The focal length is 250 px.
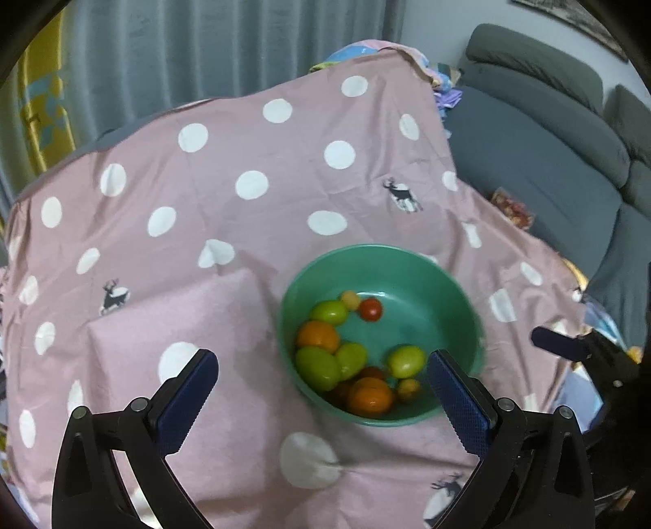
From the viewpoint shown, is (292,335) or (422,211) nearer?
(292,335)

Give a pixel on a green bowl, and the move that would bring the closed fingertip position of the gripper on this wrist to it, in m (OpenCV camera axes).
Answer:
(427, 318), offset (0.137, 0.018, 0.175)

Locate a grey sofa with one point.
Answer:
[549, 163]

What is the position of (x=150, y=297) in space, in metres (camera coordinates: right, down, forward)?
(-0.241, 0.027, 0.288)

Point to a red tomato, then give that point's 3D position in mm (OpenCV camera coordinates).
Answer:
(370, 309), at (58, 40, 304)

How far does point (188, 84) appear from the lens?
2.000 ft

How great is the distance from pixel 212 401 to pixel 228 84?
99.2cm

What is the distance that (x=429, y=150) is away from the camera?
20.68 inches

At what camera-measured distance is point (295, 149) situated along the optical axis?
498mm

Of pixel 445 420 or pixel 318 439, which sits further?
pixel 445 420

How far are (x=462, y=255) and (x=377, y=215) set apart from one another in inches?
7.11

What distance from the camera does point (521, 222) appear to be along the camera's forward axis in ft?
1.482

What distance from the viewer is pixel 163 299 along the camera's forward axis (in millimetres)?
290

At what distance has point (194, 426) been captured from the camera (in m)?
0.216

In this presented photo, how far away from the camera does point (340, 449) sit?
193 millimetres

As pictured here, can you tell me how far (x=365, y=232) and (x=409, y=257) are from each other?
0.493ft

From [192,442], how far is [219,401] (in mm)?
63

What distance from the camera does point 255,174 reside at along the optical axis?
19.06 inches

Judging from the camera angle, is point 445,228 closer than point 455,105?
Yes

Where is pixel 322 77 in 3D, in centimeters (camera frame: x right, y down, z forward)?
(-0.2, -49.5, 47.7)
